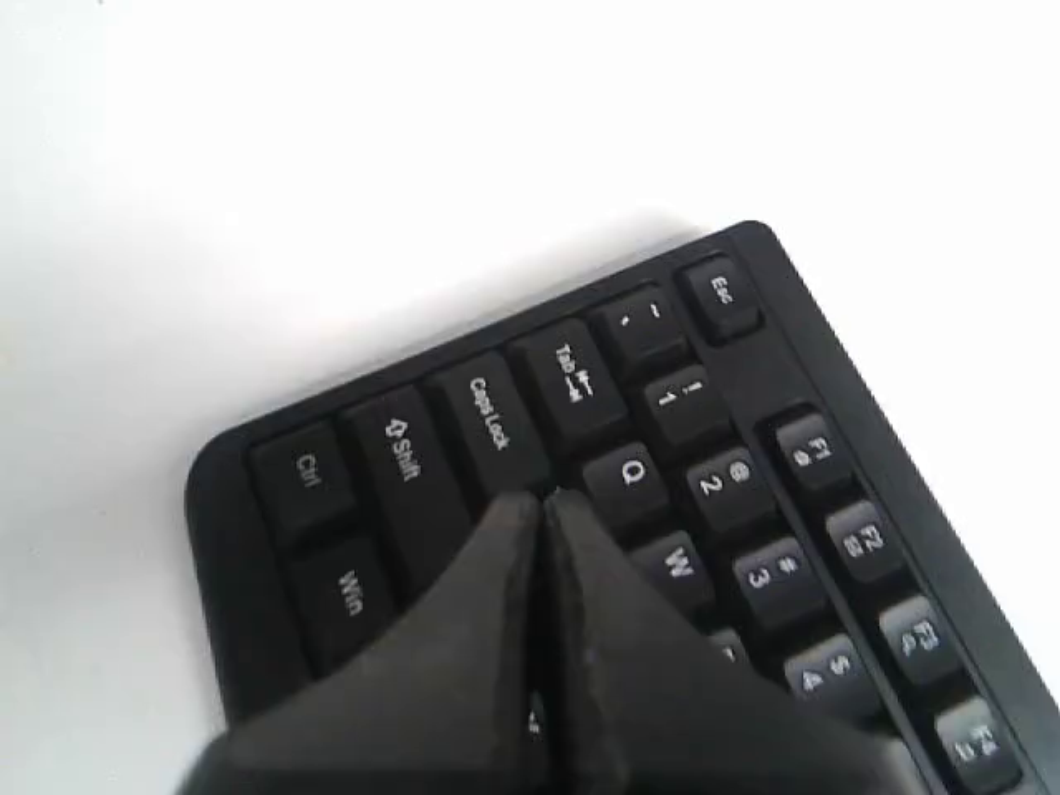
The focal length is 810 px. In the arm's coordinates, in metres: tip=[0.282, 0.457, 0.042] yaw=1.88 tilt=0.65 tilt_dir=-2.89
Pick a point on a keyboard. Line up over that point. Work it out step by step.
Keyboard: at (686, 390)
Spot straight below the gripper: (519, 596)
Error right in the image ≈ 0.033 m
Error up in the image ≈ 0.041 m
Image right, in the arm's axes = (cos(yaw), sin(yaw)) = (cos(1.88), sin(1.88)) = (-0.304, 0.953)
Image up, in the arm's axes = (-sin(yaw), cos(yaw)) = (-0.953, -0.304)
Move = error right × image right + error up × image up = 0.033 × (-0.304, 0.953) + 0.041 × (-0.953, -0.304) = (-0.049, 0.019) m
New position = tip + move = (0.282, 0.457) + (-0.049, 0.019) = (0.233, 0.476) m
Distance to move = √((-0.049)² + 0.019²) = 0.053 m
Lined up before moving (within 0.02 m)? 0.053 ≥ 0.02, so no
